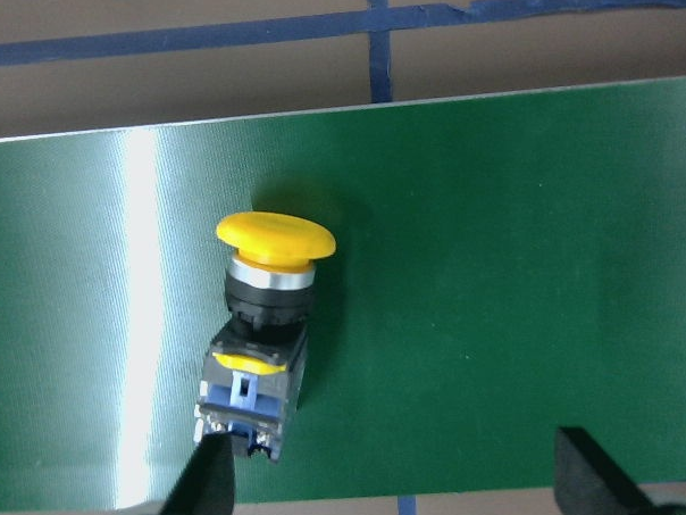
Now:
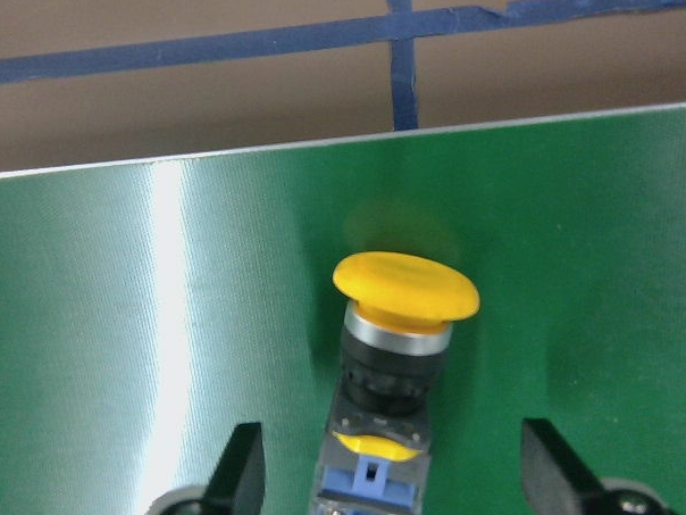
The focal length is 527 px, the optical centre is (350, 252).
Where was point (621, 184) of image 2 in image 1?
[556, 149]
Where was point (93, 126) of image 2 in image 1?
[104, 104]
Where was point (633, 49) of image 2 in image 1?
[577, 43]
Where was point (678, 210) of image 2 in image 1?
[602, 171]
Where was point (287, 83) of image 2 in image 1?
[279, 68]
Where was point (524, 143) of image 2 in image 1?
[476, 113]
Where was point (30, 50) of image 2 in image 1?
[48, 34]
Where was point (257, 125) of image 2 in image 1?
[251, 105]
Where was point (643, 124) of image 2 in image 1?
[573, 98]
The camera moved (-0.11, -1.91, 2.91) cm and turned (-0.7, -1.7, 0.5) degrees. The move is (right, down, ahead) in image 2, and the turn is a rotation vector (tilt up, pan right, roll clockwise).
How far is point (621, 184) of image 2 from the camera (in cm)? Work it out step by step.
Same point in image 1: (556, 149)
Lens distortion: small
Corrected for the turn = (556, 149) rotated by (0.7, 1.7, -0.5) degrees = (574, 139)
Disparity in x = 574 - 621 = -47 px
Pixels from centre = 574 - 350 = 224 px
Depth = (focal length * move right - pixels from centre * move ahead) / disparity = (527 * (-0.11) - 224 * 2.91) / (-47) = (-57.97 - 651.84) / (-47) = -709.81 / (-47) = 15.1 cm
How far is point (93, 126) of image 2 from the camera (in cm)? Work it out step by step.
Same point in image 1: (104, 104)
Lens distortion: small
Corrected for the turn = (104, 104) rotated by (0.7, 1.7, -0.5) degrees = (121, 101)
Disparity in x = 121 - 93 = 28 px
Pixels from centre = 121 - 350 = -229 px
Depth = (focal length * move right - pixels from centre * move ahead) / disparity = (527 * (-0.11) - (-229) * 2.91) / 28 = (-57.97 - (-666.39)) / 28 = 608.42 / 28 = 21.7 cm
